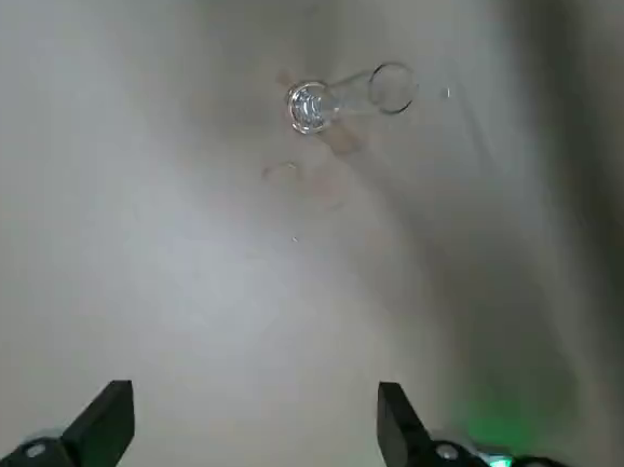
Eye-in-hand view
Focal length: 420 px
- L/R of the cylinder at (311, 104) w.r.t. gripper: right
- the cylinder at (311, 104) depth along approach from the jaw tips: 35 cm
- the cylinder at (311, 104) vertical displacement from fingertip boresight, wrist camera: up 18 cm
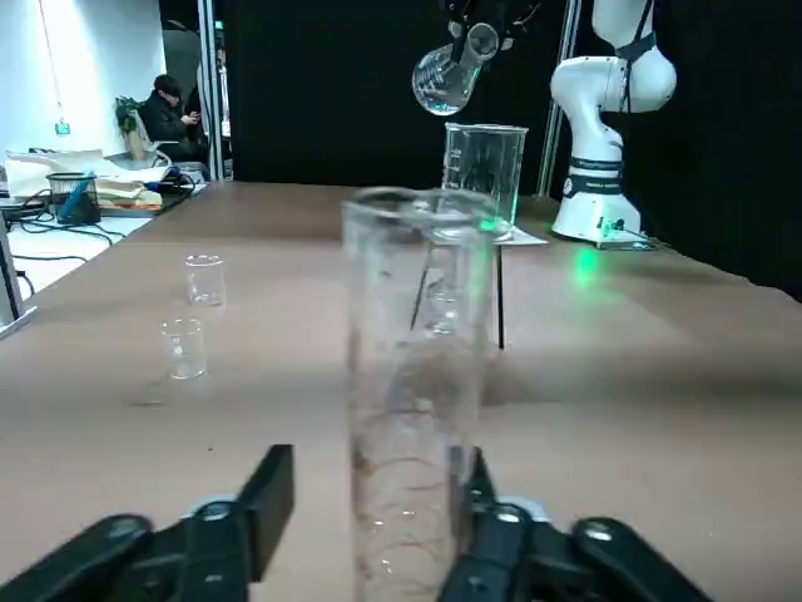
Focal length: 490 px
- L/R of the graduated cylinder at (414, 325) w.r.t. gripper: right
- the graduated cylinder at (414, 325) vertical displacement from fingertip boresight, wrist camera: up 5 cm
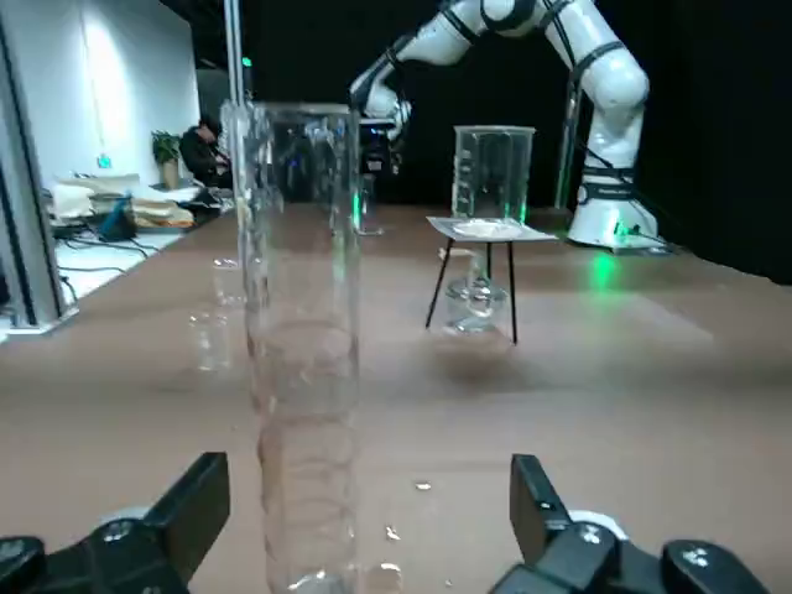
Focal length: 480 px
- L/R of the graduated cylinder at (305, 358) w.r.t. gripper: left
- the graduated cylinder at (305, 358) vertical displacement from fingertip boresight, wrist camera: up 4 cm
